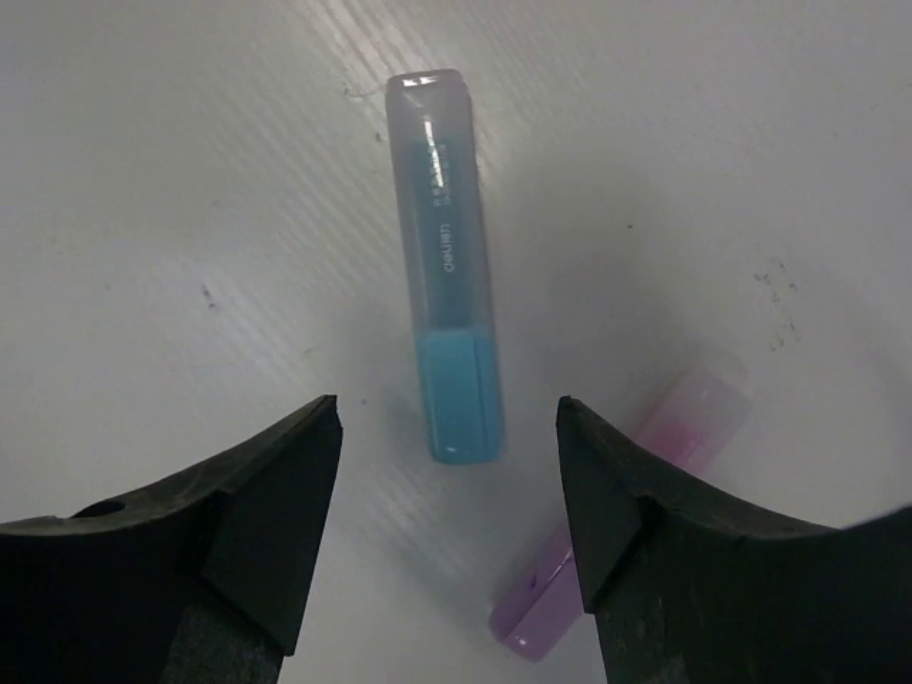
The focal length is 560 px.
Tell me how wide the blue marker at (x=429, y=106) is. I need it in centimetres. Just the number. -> 2.4
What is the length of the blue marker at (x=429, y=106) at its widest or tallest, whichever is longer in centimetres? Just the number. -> 11.7
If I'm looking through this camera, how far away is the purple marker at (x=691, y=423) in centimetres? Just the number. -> 18.0
